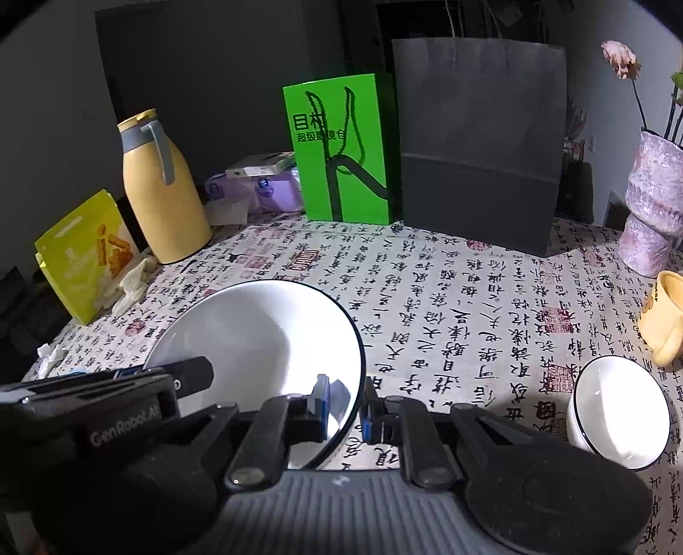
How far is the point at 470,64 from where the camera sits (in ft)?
1.049

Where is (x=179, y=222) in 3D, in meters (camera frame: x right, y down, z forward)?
(-0.326, -0.172, 0.561)

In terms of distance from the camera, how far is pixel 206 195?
0.694m

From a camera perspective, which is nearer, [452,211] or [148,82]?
[452,211]

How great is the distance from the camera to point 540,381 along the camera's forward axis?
0.284 meters

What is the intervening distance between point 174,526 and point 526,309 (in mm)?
426

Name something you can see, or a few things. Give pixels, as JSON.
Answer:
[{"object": "yellow mug", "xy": [664, 318]}]

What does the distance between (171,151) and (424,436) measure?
2.057ft

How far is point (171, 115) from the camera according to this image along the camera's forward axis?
2.423 meters

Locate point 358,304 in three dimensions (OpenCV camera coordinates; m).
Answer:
(0.022, -0.006, 0.421)

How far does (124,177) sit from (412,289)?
587 mm

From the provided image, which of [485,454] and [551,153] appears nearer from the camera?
[485,454]

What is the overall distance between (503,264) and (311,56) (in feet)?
9.049

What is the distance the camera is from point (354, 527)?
4.4 centimetres

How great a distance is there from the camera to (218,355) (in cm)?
16.8

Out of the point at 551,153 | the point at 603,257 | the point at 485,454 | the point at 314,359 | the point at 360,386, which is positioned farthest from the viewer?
the point at 603,257

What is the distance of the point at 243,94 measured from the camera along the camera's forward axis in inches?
94.08

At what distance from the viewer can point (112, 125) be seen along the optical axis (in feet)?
6.234
